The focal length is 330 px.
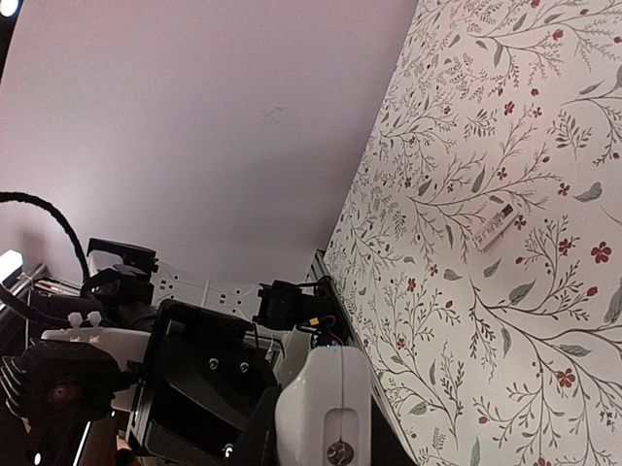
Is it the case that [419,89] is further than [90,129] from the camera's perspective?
No

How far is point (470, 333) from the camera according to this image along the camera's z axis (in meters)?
0.29

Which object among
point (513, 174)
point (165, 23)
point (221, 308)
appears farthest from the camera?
point (165, 23)

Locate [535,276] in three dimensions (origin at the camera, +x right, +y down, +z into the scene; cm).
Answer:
(19.0, 3.8, 23.7)

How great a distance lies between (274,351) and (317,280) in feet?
1.05

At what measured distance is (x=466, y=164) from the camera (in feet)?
1.20

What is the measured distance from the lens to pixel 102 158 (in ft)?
2.17

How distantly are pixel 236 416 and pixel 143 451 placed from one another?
0.256ft

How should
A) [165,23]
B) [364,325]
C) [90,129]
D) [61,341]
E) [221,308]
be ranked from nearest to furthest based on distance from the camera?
1. [61,341]
2. [364,325]
3. [221,308]
4. [165,23]
5. [90,129]

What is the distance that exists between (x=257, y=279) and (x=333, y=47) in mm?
592

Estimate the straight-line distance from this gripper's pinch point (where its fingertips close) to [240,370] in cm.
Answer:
9.2

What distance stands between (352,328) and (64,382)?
0.48 metres

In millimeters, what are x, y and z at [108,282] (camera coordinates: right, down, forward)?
(-185, 46, 260)

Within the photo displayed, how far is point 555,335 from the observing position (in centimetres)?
20.1

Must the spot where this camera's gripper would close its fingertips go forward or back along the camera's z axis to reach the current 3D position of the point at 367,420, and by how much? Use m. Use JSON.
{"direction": "back", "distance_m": 0.034}

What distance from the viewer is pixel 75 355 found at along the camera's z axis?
10.9 cm

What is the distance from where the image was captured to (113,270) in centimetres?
27.2

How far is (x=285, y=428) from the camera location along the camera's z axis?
0.06 m

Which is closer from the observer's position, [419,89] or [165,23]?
[419,89]

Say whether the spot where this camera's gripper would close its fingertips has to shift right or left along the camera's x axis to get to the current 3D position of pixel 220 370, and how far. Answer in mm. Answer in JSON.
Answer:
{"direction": "left", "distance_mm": 51}

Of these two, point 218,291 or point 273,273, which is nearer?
point 218,291

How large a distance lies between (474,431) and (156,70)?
0.82m

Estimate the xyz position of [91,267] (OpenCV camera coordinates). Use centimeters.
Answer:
(-30.6, 5.0, 38.9)

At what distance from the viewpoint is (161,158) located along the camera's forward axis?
69.0cm

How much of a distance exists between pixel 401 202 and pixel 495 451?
371 mm

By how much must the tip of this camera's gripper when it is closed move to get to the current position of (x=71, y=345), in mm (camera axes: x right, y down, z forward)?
(-108, -3, 21)

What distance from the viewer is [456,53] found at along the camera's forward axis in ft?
1.40
